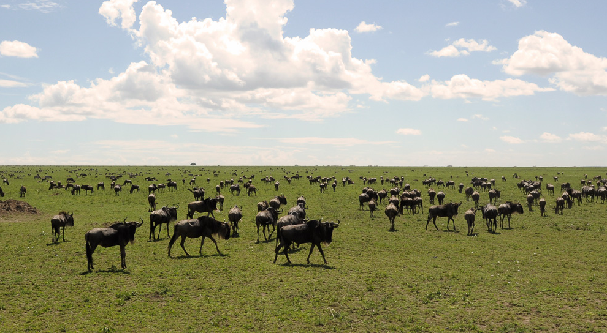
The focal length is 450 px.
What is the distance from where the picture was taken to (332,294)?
17.8 meters

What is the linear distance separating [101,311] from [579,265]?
74.2ft

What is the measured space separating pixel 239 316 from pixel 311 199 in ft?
144

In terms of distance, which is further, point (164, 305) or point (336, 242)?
point (336, 242)

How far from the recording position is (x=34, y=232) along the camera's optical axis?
106 feet

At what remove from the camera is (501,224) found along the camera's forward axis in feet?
122

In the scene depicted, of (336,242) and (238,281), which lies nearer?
(238,281)

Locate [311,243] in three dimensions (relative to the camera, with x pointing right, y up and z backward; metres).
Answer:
(0.39, -4.47, -26.05)

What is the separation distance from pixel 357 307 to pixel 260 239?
48.7 ft

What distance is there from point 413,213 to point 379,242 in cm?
1673

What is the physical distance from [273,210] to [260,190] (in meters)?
43.1

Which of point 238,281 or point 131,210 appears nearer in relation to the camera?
point 238,281

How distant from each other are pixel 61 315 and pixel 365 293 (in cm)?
1118

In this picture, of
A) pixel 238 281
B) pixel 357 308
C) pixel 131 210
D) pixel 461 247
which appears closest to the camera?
pixel 357 308

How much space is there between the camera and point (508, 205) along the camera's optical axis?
37.9 m

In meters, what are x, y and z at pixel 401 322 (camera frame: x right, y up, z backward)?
(3.22, -5.15, -15.17)

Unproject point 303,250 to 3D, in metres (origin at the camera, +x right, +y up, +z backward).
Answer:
(-0.04, -5.02, -27.08)

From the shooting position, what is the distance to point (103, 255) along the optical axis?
24.8 m

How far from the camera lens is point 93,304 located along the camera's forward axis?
1647 centimetres

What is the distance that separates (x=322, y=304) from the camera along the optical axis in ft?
54.6

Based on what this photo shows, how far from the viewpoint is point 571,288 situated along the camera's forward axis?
19.3 metres

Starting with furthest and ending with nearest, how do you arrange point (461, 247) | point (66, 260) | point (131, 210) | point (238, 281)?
point (131, 210)
point (461, 247)
point (66, 260)
point (238, 281)

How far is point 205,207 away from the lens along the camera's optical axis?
111ft
